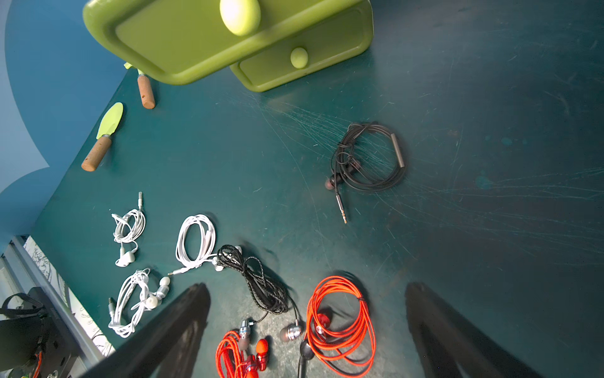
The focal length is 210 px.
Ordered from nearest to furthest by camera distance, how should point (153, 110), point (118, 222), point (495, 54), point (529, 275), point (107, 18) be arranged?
point (107, 18), point (529, 275), point (495, 54), point (118, 222), point (153, 110)

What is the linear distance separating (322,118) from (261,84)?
0.116 m

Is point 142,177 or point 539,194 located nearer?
point 539,194

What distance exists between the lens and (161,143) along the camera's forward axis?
417 millimetres

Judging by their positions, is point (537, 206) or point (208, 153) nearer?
point (537, 206)

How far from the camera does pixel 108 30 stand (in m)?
0.136

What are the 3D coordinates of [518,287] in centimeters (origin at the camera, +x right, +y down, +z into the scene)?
(17.8, 8.3, 17.3)

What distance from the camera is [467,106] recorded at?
0.233 m

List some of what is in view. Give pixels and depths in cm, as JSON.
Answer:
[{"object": "table", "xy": [490, 229], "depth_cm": 19.2}, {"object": "worktop", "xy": [277, 233], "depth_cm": 26.6}]

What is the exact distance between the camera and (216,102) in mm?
397

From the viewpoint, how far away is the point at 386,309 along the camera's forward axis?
200mm

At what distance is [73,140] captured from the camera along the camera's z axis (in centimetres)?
53.9

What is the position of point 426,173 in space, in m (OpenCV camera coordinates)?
(0.133, -0.006, 0.226)

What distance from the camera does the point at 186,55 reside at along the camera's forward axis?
0.163m

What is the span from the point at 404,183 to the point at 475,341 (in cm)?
18.3

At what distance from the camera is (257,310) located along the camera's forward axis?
244mm

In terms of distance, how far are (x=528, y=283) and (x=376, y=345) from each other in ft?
0.436

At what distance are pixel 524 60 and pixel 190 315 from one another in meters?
0.359
